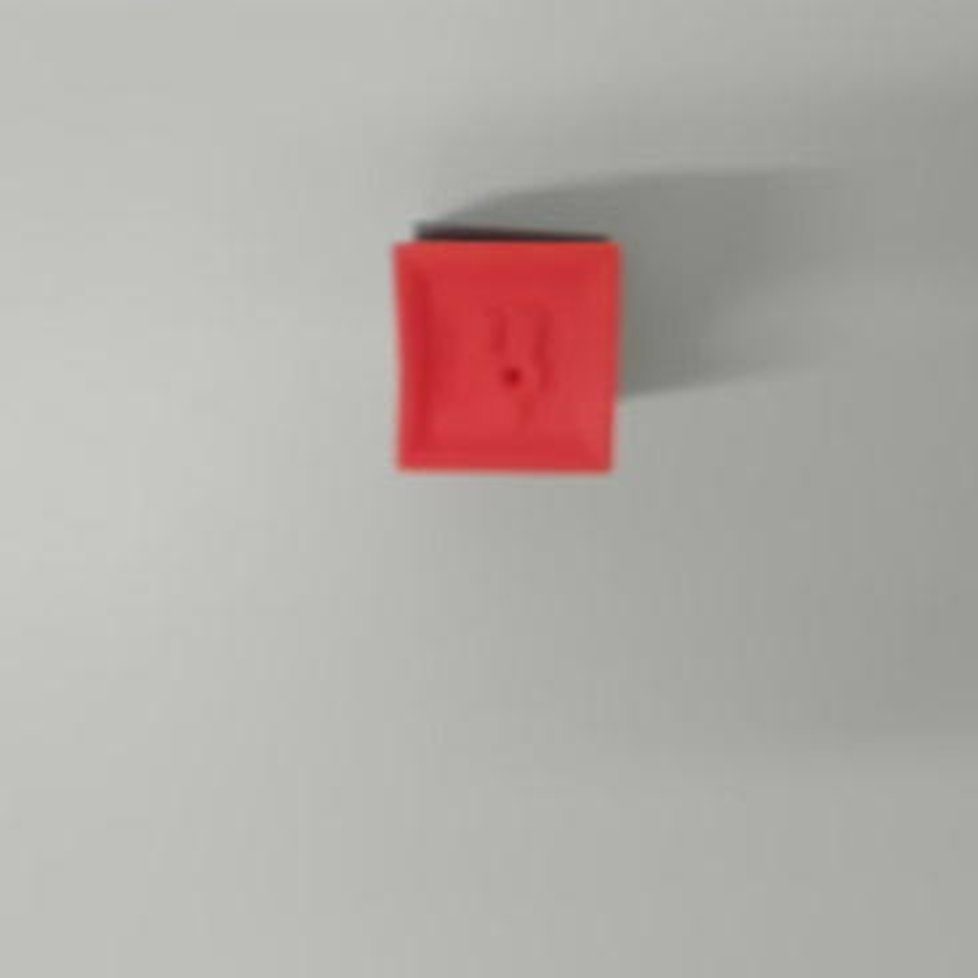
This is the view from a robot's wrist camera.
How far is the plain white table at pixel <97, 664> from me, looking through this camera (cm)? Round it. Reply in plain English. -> From the lens, the plain white table at pixel <97, 664> is about 46 centimeters away.
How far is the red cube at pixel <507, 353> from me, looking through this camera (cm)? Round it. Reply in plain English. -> From the lens, the red cube at pixel <507, 353> is about 33 centimeters away.
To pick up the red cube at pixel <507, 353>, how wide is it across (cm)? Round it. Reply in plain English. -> The red cube at pixel <507, 353> measures 5 centimeters across.
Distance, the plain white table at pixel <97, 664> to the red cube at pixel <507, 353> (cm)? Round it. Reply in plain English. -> The red cube at pixel <507, 353> lies at a distance from the plain white table at pixel <97, 664> of about 21 centimeters.
